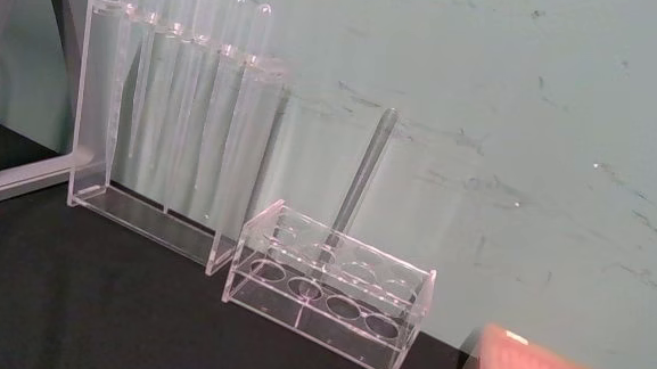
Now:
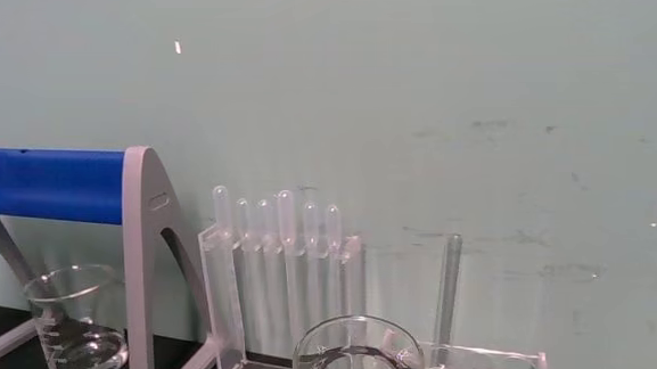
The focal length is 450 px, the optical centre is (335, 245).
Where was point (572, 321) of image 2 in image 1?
[476, 248]
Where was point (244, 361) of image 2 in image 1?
[107, 185]
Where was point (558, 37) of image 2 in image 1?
out of view
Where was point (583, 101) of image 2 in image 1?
out of view
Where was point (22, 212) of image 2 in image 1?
out of view
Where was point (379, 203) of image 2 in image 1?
[323, 43]
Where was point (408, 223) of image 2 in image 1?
[346, 79]
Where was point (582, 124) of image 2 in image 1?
[573, 21]
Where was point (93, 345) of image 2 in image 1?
out of view
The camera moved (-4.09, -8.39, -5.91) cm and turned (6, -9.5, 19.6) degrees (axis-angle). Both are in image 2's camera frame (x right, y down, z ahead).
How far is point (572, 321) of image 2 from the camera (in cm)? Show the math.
Match in image 1: (476, 248)
Lens distortion: small
Corrected for the turn = (476, 248) rotated by (-6, 9.5, -19.6) degrees = (562, 232)
Parallax in y = 232 − 321 = -89 px
Pixels from centre = 232 − 245 = -13 px
Depth = (focal length × move down − pixels from centre × move ahead) / parallax = (450 × (-8.39) − (-13) × (-5.91)) / (-89) = (-3775.5 − 76.83) / (-89) = -3852.33 / (-89) = 43.3 cm
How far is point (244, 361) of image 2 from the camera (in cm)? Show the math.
Match in image 1: (107, 185)
Lens distortion: small
Corrected for the turn = (107, 185) rotated by (-6, 9.5, -19.6) degrees = (194, 296)
Parallax in y = 296 − 361 = -65 px
Pixels from centre = 296 − 245 = 51 px
Depth = (focal length × move down − pixels from centre × move ahead) / parallax = (450 × (-8.39) − 51 × (-5.91)) / (-65) = (-3775.5 − (-301.41)) / (-65) = -3474.09 / (-65) = 53.4 cm
